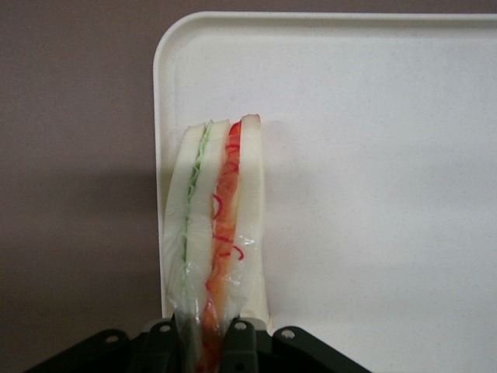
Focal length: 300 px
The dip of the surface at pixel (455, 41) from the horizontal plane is 0 degrees.
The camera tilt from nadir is 8 degrees.
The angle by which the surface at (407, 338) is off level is 0 degrees.
